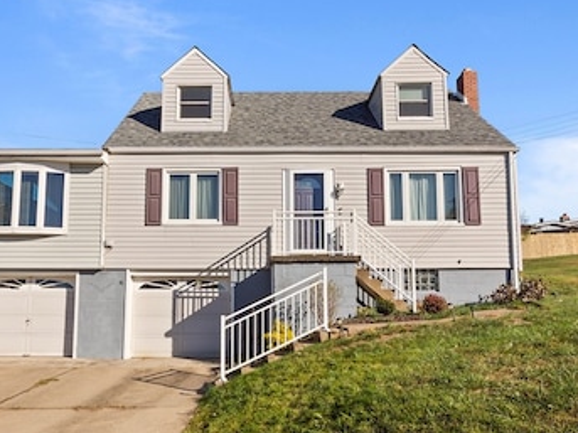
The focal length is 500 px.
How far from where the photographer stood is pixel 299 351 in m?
8.58

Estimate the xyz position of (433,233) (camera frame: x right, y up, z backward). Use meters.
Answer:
(3.76, -0.47, -13.52)

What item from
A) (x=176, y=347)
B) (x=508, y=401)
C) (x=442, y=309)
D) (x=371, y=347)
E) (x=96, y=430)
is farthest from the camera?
(x=176, y=347)

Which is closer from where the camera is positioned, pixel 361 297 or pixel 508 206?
pixel 361 297

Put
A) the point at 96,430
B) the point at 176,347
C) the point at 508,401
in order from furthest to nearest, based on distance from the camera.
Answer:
the point at 176,347, the point at 96,430, the point at 508,401

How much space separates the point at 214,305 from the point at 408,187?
608cm

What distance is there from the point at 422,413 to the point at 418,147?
10280 millimetres

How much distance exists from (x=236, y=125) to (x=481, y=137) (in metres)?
6.87

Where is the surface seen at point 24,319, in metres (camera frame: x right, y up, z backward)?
(-7.05, -2.73, -12.74)

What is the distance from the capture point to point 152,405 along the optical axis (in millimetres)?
7523

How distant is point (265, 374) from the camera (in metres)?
7.38

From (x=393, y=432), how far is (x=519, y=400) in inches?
51.0

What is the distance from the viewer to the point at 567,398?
15.2 feet

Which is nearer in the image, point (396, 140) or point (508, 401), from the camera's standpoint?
point (508, 401)

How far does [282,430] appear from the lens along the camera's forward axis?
16.5 ft

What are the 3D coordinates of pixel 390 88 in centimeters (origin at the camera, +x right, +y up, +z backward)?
(285, 364, -1505)

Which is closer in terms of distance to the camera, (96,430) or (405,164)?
(96,430)

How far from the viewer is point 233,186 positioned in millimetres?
13545

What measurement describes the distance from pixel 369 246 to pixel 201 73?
7.05 metres

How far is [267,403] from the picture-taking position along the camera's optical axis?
596 cm

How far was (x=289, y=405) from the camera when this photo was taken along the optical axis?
5.70 metres

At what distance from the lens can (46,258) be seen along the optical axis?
41.8ft

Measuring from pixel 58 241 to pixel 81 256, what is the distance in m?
0.77
